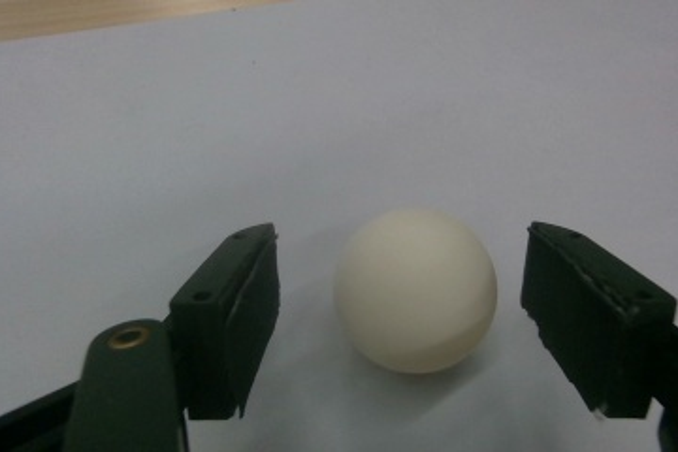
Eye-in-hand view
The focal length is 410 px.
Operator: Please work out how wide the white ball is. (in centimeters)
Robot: 3.7 centimeters
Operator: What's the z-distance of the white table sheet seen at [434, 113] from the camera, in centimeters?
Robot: 17.3 centimeters
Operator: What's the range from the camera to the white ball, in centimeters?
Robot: 8.7 centimeters
